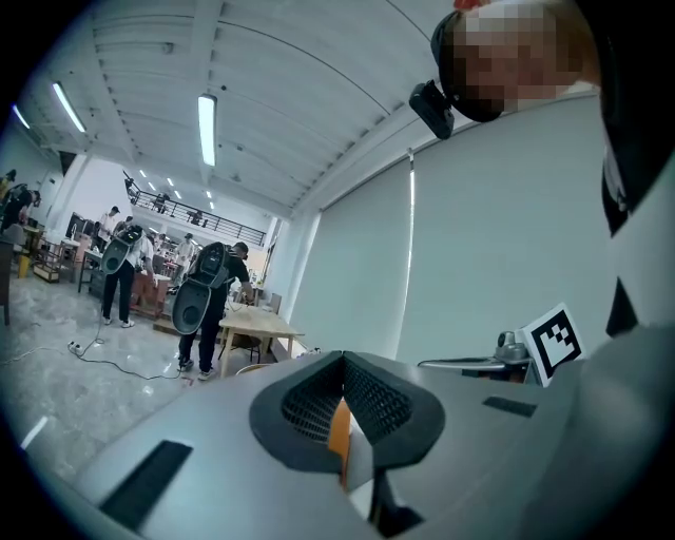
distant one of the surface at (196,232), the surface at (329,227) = surface at (196,232)
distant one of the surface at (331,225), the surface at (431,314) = surface at (331,225)
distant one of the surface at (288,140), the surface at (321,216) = surface at (321,216)
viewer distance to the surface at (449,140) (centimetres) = 92
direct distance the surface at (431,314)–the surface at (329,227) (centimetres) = 170
